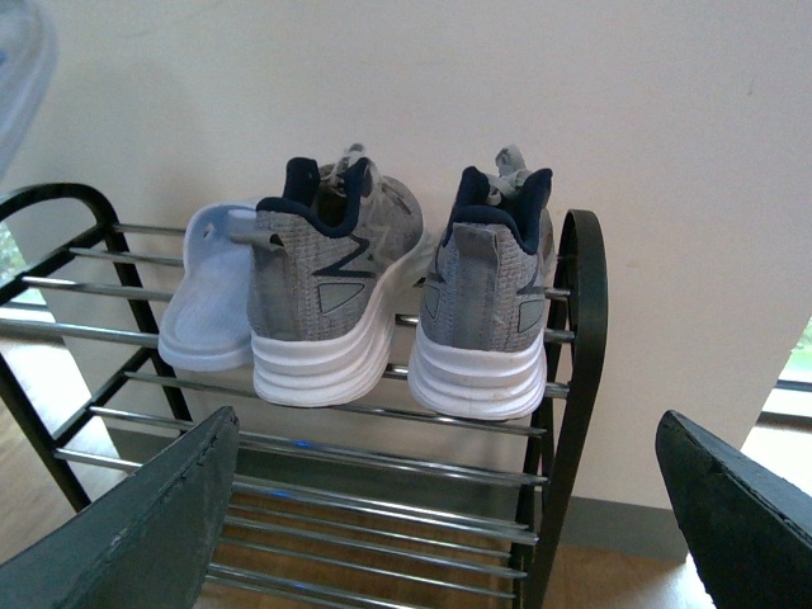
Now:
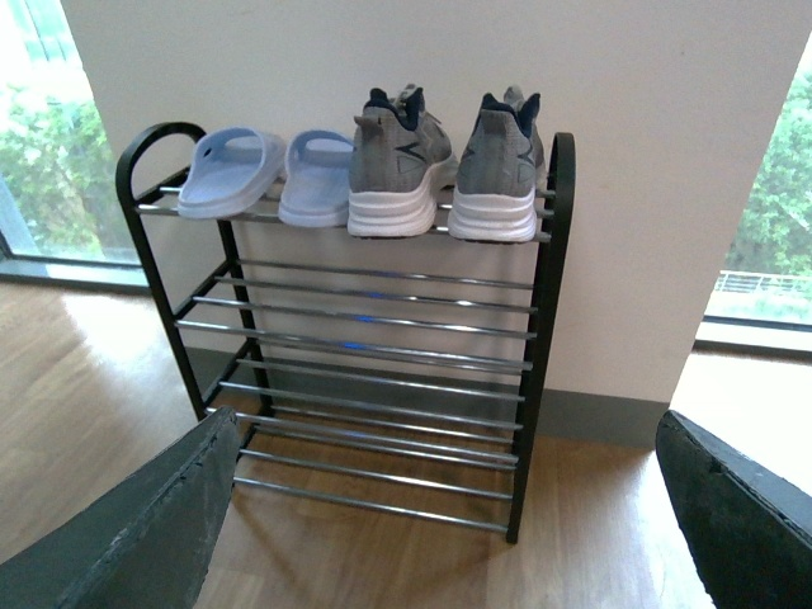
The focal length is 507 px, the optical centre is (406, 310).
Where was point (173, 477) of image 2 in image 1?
on the gripper
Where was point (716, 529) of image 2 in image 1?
on the gripper
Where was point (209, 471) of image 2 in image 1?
on the gripper
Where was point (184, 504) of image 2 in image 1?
on the gripper
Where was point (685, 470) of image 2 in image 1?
on the gripper
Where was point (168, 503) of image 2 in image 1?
on the gripper
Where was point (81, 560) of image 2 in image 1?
on the gripper
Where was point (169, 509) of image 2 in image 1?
on the gripper
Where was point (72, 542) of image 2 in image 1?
on the gripper
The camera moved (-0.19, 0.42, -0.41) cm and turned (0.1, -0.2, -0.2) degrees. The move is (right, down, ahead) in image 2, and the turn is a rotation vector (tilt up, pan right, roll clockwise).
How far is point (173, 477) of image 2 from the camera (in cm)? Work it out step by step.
Same point in image 1: it moves with the camera, so can't triangulate
Depth by eye: about 7.6 cm
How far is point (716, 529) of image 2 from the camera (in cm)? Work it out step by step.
Same point in image 1: it moves with the camera, so can't triangulate
Depth by eye: about 8.2 cm
